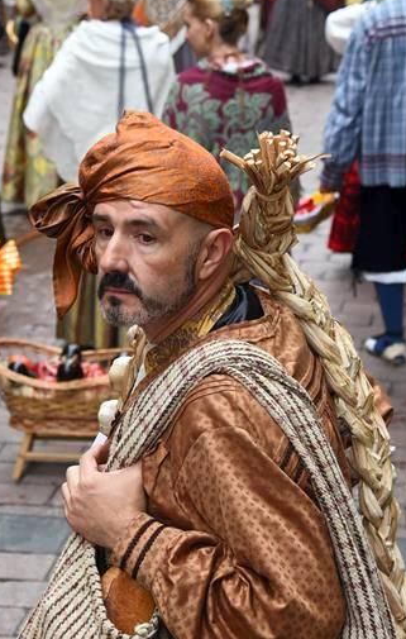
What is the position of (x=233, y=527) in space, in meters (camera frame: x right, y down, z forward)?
(0.04, 0.29, 2.26)

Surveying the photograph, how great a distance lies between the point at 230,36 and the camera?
6.00m

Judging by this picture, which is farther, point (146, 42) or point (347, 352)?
point (146, 42)

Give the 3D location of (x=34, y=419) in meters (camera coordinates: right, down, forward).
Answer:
(-0.62, 0.37, 5.93)

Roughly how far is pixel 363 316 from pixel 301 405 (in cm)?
550

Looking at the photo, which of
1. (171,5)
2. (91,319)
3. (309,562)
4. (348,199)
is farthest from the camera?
(171,5)

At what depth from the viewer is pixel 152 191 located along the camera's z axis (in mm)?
2378

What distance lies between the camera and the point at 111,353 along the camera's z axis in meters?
6.21

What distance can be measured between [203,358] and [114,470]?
0.75 feet

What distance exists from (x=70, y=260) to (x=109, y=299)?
0.21 m

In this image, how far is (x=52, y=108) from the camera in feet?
22.4

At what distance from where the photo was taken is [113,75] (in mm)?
6783

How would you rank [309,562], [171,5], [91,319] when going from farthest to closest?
1. [171,5]
2. [91,319]
3. [309,562]

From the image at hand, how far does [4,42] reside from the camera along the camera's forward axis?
51.0 feet

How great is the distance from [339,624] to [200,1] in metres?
3.96

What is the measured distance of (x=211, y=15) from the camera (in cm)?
594

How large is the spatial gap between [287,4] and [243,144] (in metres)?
7.97

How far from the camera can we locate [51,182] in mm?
9284

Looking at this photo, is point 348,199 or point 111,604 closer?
point 111,604

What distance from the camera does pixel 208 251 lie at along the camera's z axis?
246 centimetres

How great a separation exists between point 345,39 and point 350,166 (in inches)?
32.9

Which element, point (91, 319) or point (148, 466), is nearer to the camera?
point (148, 466)

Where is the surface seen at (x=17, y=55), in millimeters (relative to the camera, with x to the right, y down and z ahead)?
(-1163, -1653, 10125)
